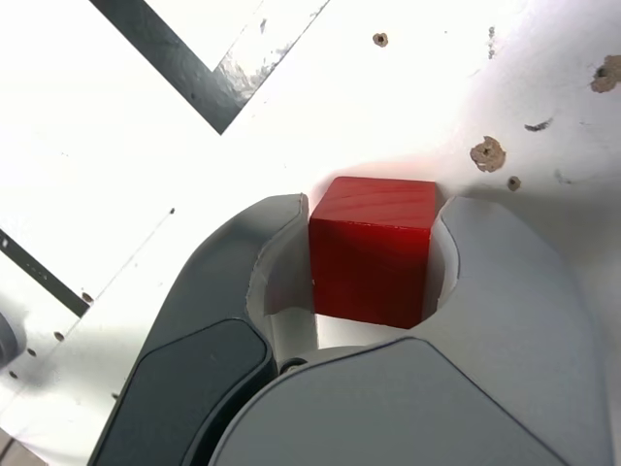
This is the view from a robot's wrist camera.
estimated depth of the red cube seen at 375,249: 118 millimeters
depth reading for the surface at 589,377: 56 millimeters
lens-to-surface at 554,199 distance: 137 millimeters
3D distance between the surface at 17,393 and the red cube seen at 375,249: 410 millimeters
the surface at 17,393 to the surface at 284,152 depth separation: 199 millimeters
